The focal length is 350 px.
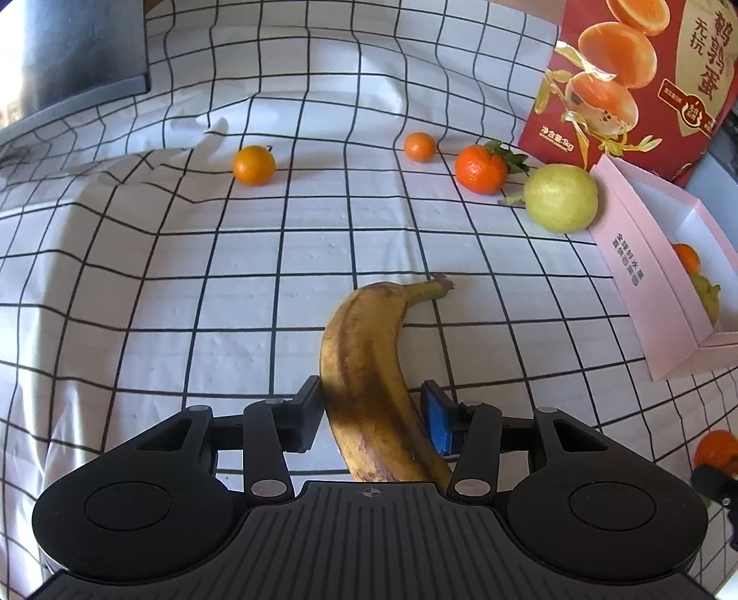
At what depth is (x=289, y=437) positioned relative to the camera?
0.297 ft

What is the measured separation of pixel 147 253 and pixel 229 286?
0.242ft

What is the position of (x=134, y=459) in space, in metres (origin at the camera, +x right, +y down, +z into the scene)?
(-0.054, 0.036, 0.059)

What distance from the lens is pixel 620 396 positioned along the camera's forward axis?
18.2 centimetres

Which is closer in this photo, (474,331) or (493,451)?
(493,451)

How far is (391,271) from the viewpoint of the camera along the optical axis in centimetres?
21.9

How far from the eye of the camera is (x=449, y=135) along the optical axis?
31.2 centimetres

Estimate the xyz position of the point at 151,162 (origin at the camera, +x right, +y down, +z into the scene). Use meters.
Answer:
(-0.187, -0.120, 0.232)

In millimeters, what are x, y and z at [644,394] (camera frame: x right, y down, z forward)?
(197, 66, 183)

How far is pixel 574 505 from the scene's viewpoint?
0.163 ft

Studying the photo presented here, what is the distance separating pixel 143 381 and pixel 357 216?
0.181 meters

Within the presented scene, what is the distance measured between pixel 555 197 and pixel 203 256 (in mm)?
263

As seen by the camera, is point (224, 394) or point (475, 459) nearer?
point (475, 459)

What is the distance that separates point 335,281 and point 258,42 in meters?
0.246

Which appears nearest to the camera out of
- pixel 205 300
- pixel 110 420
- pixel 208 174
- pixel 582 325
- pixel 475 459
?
pixel 475 459

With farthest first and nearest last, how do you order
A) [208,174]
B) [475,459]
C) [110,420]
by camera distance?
[208,174], [110,420], [475,459]

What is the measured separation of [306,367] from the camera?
6.94 inches

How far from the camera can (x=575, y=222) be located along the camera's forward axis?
0.238m

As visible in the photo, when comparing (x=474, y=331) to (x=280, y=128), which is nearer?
(x=474, y=331)

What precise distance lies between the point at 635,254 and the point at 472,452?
0.250 meters

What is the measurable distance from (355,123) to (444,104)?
3.84 inches

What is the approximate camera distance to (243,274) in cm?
20.6

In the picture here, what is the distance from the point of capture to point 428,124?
0.298 m
